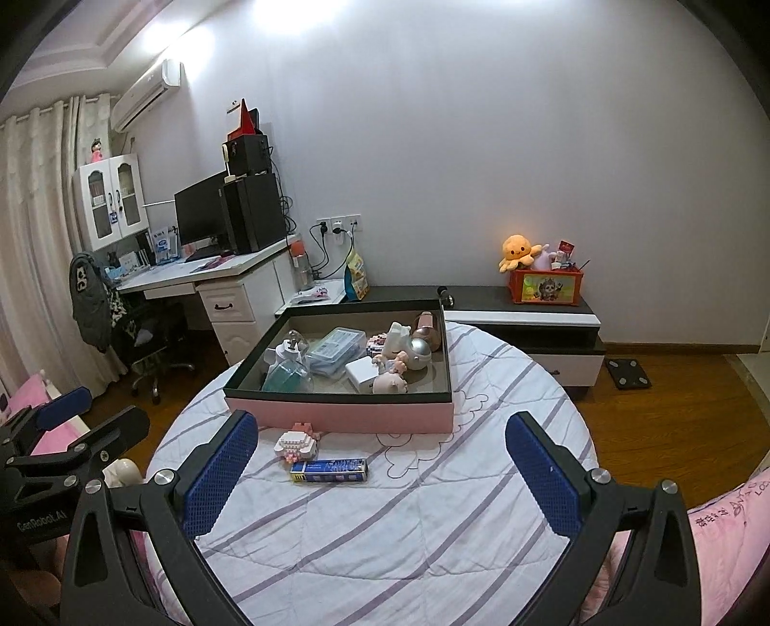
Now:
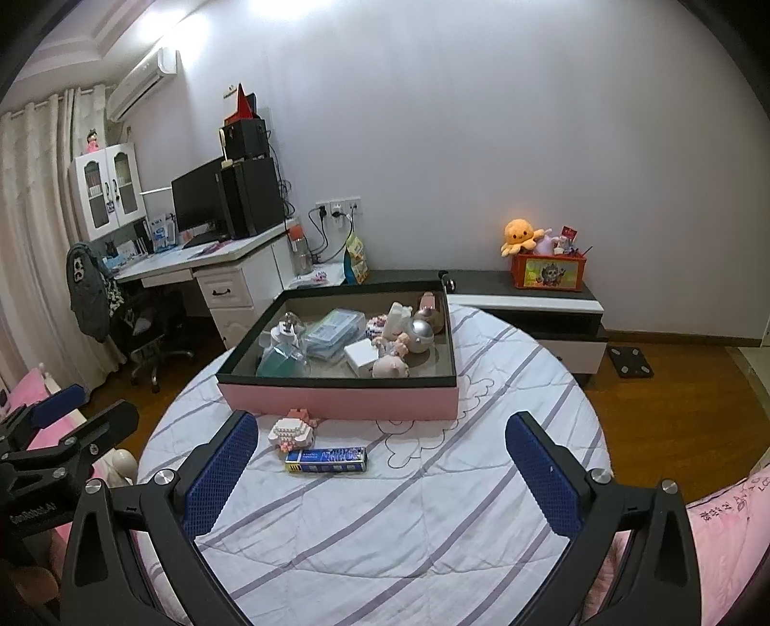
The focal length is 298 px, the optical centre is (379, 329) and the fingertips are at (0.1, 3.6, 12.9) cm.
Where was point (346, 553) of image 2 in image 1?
[347, 557]
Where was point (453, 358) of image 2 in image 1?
[449, 375]
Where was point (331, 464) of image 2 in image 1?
[333, 474]
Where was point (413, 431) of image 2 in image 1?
[411, 444]
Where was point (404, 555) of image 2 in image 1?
[402, 559]
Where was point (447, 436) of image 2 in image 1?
[443, 448]
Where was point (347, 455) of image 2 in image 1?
[349, 466]
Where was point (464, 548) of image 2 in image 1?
[458, 552]
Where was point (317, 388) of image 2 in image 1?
[320, 403]
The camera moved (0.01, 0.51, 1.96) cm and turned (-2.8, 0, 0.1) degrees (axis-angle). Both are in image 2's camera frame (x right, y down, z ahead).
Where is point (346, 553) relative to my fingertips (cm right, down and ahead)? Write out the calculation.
In image 1: (347, 557)
Lens distortion: too large to triangulate
Estimated depth ≈ 18.7 cm
Right of the camera ≈ -2.7 cm
Down from the camera ≈ 17.8 cm
From the fingertips = (right, down, depth) − fingertips = (-2.7, 17.8, 18.7) − (0.1, 3.6, 12.9) = (-2.8, 14.2, 5.8) cm
Between the fingers? no
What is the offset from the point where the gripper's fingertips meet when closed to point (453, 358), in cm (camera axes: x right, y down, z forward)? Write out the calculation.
In image 1: (449, 375)
Lens distortion: small
With the camera's turn undone = (449, 375) rotated by (2.8, 0, -0.1) degrees = (449, 360)
Parallax in x = 449 − 453 = -4 px, too small to triangulate
Estimated depth ≈ 29.5 cm
Right of the camera ≈ 7.5 cm
Down from the camera ≈ 3.0 cm
From the fingertips = (right, down, depth) − fingertips = (7.5, 3.0, 29.5) − (0.1, 3.6, 12.9) = (7.4, -0.6, 16.6) cm
Between the fingers? no
